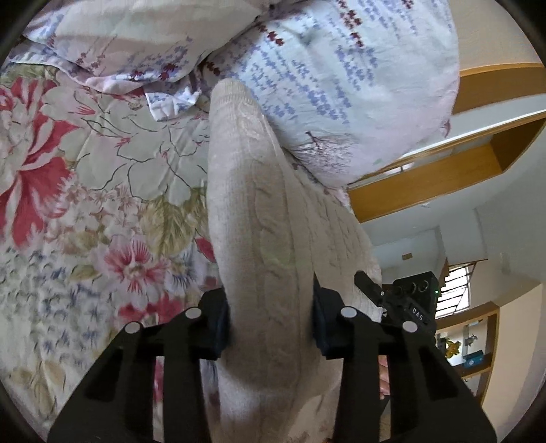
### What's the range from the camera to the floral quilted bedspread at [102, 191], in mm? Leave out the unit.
93

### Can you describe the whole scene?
A black gripper is at a cream cable-knit cloth lying over a bed with a flowered cover. Pillows with a small purple print are at the top, and the right side shows a white room with wooden shelving and a bright window.

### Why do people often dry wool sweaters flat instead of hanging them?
To keep them from stretching

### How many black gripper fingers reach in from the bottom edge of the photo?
Two fingers

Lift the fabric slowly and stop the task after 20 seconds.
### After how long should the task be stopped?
The task should be stopped after 20 seconds.

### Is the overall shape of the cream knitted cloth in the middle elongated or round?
Elongated

